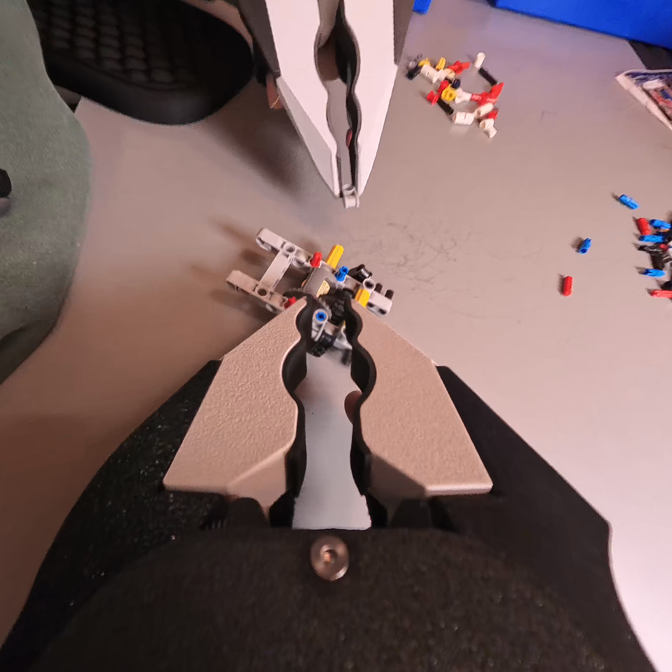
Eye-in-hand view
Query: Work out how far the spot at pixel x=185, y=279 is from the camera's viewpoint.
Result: 0.189 metres.
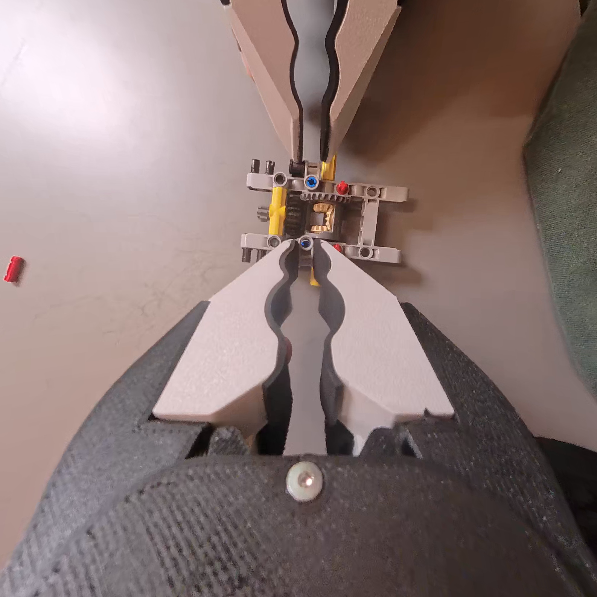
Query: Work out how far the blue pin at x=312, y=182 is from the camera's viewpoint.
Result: 0.150 metres.
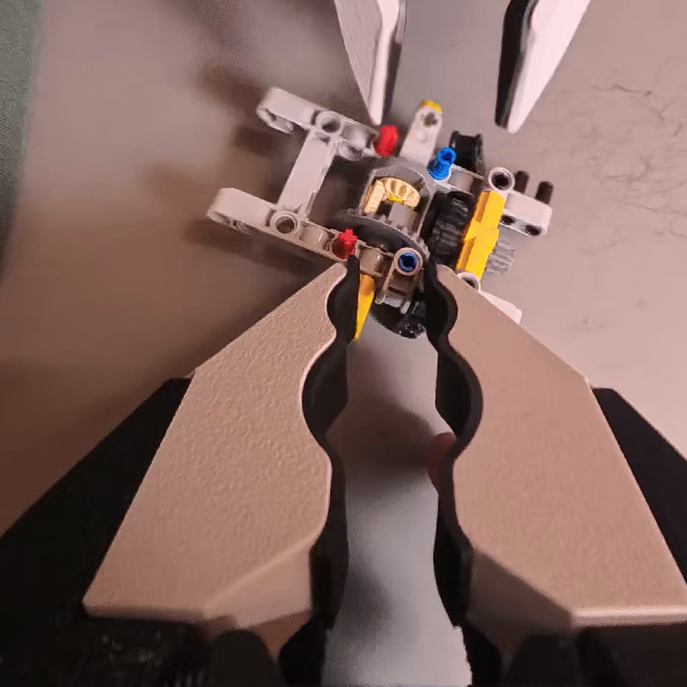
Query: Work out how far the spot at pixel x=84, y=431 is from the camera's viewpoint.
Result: 0.164 metres.
